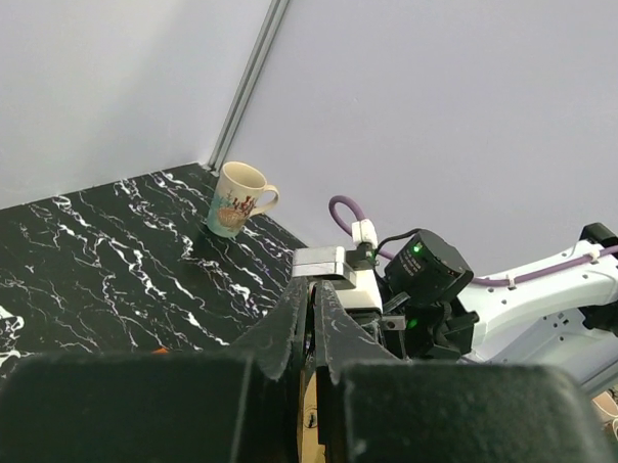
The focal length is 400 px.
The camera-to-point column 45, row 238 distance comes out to sixty-three centimetres.
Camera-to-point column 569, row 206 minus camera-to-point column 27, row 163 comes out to thirteen centimetres.
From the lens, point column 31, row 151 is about sixty-two centimetres away.
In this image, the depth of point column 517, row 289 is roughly forty-three centimetres.
